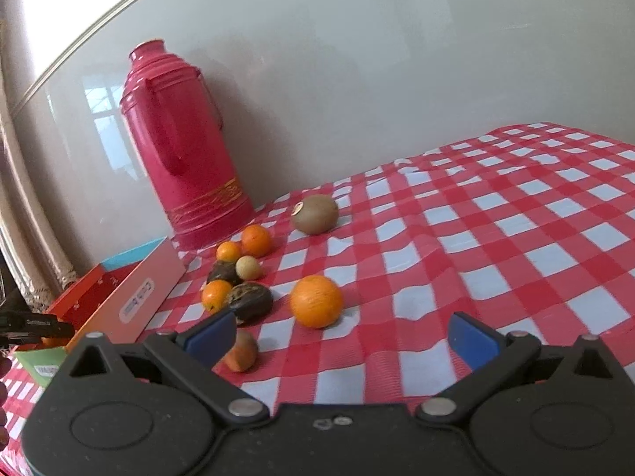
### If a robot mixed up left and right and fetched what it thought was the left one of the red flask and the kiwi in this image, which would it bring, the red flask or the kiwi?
the kiwi

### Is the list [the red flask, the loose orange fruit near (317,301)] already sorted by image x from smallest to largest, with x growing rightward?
yes

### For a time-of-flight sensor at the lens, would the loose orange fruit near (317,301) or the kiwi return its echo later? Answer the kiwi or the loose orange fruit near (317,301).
the kiwi

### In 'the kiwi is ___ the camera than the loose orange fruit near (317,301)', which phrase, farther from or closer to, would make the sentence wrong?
closer to

